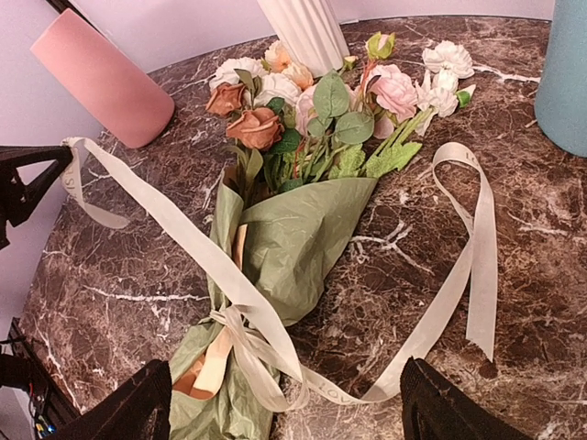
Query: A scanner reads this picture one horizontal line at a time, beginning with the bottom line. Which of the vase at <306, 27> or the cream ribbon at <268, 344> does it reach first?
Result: the cream ribbon
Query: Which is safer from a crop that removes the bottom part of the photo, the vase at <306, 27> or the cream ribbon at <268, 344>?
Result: the vase
